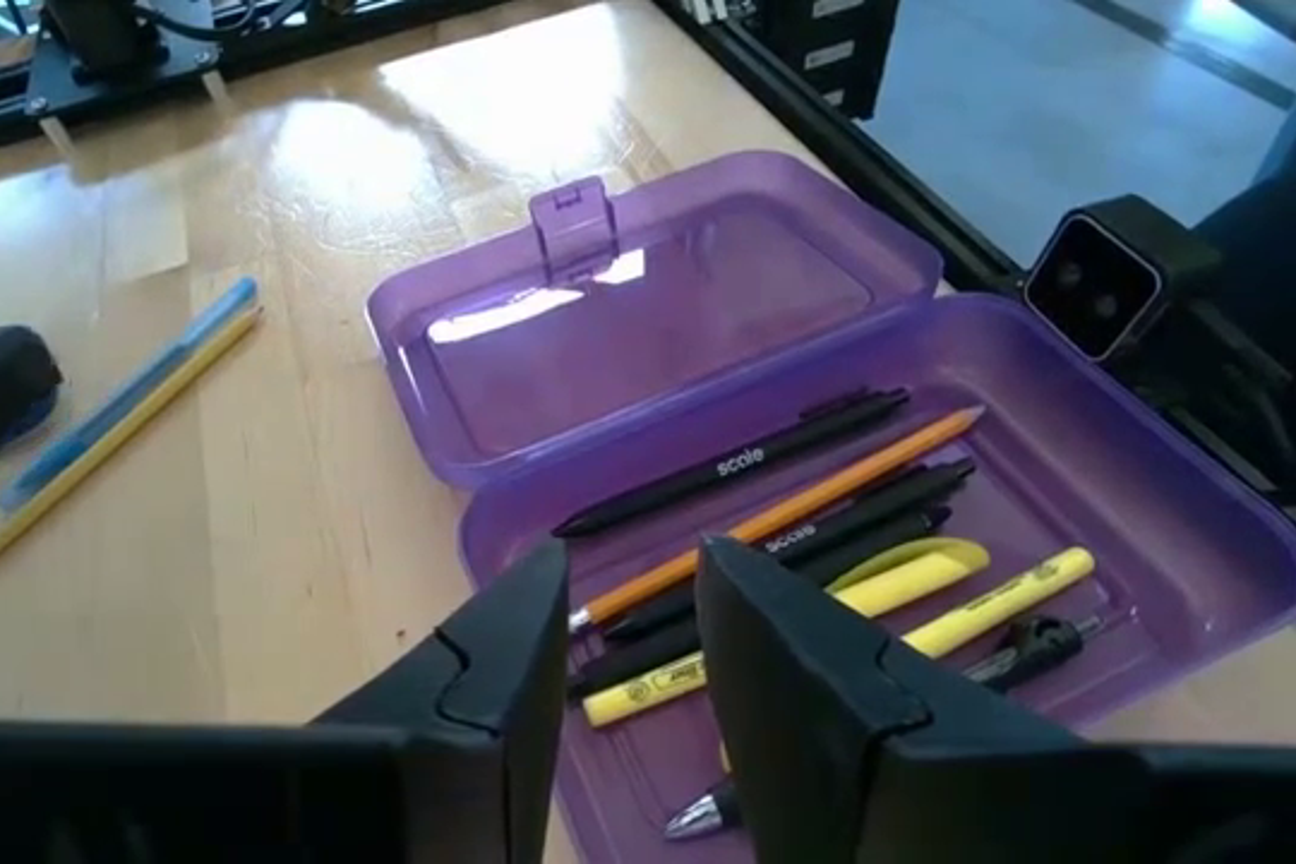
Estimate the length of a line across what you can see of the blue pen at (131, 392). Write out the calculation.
Real span ≈ 15.2 cm
Opposite edges: (0, 507), (255, 285)
Span in the image = √((255 - 0)² + (507 - 285)²) = 338 px
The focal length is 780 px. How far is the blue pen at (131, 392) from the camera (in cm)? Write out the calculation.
Depth = focal length × real span / span in the image = 780 × 15.2 / 338 = 35.1 cm
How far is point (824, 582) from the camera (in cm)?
26.1
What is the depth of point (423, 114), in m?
0.485
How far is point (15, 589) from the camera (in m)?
0.305
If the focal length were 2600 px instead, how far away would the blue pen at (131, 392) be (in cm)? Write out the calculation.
Depth = focal length × real span / span in the image = 2600 × 15.2 / 338 = 116.9 cm
